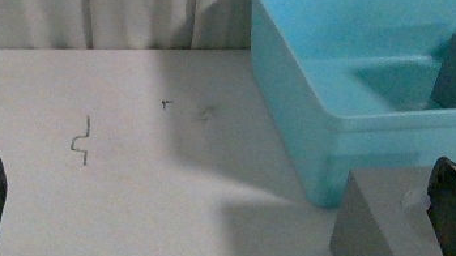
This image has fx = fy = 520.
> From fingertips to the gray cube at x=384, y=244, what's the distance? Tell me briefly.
Measured from the fingertips, the gray cube at x=384, y=244 is 25.5 cm away.
